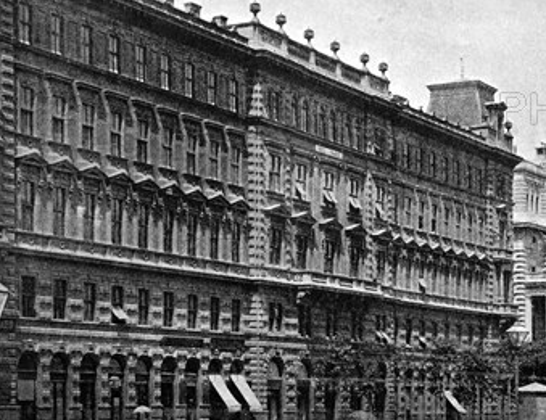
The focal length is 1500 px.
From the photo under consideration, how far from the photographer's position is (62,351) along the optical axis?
56.8 meters

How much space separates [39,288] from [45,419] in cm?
479

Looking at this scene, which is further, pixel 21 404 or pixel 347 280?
pixel 347 280

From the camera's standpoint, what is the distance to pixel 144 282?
6238 cm

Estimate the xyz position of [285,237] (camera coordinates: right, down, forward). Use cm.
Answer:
(63, 133, 7304)

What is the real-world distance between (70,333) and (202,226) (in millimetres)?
11339

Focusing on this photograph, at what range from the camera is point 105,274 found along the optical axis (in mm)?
59870

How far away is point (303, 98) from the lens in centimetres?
7503

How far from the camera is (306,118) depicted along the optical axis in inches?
2969

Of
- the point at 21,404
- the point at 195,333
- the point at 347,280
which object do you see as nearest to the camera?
the point at 21,404

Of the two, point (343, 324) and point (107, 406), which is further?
point (343, 324)

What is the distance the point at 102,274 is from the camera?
59624 mm

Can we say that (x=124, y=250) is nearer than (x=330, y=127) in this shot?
Yes

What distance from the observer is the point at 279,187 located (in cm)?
7254

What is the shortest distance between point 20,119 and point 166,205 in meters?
10.5

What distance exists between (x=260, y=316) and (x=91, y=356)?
1313 centimetres

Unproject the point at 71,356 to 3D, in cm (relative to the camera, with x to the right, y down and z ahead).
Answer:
(-762, 555, 5733)

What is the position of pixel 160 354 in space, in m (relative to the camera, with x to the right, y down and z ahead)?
(-4.70, 6.05, 63.09)

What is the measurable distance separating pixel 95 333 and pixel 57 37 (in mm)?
11536

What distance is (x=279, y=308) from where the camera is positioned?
237 ft

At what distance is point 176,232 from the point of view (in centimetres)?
6473

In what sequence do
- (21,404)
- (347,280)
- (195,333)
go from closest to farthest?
(21,404)
(195,333)
(347,280)

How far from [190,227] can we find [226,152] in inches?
186
